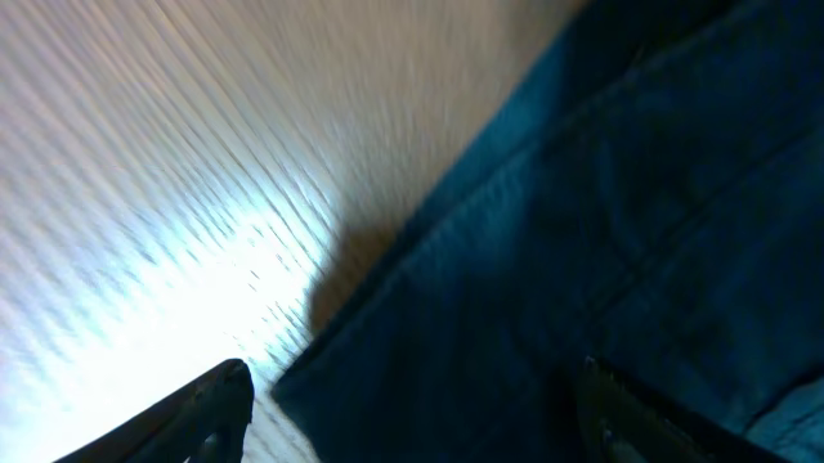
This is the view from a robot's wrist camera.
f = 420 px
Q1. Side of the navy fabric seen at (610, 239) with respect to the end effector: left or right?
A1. right

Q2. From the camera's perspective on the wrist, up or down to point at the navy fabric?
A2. up

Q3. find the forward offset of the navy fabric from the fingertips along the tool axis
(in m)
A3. 0.036

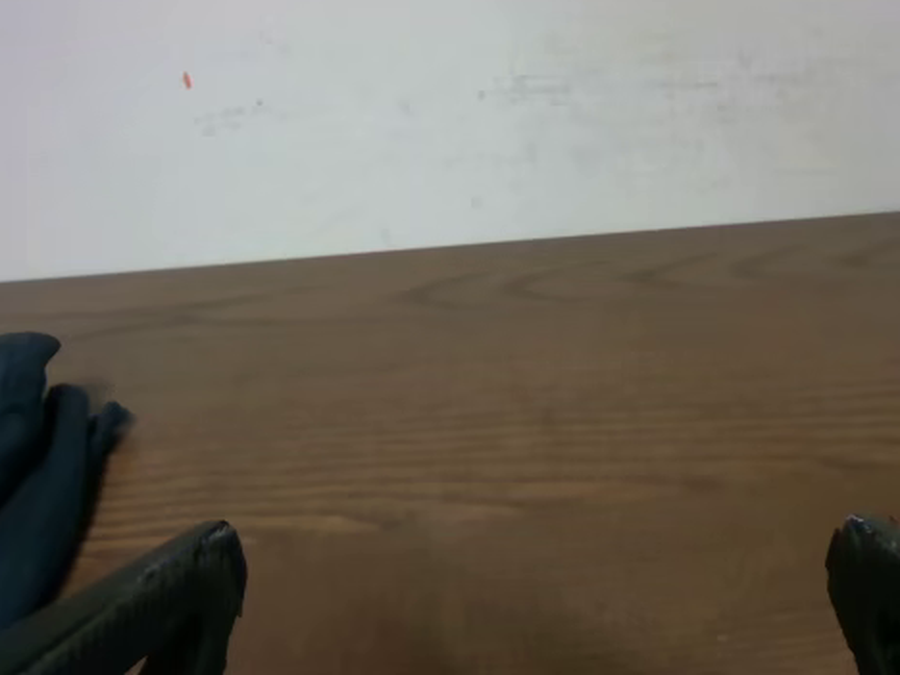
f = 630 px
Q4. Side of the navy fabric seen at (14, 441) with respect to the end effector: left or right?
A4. left

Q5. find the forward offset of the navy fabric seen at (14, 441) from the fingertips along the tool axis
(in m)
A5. 0.194

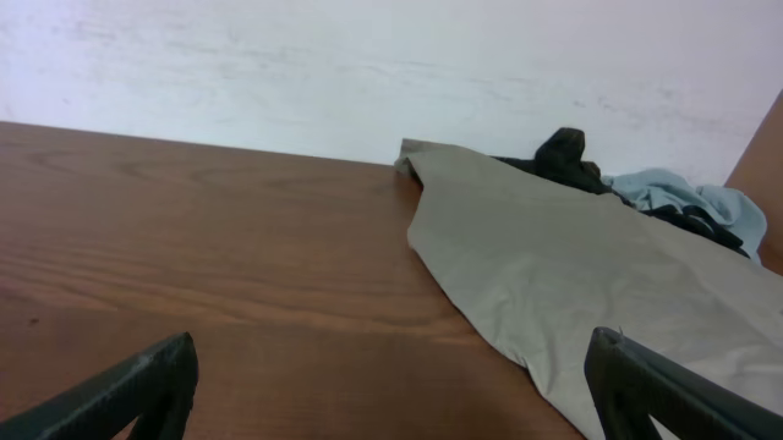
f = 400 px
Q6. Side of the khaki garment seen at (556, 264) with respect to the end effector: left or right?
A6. right

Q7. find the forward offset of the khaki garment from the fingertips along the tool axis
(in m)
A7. 0.248

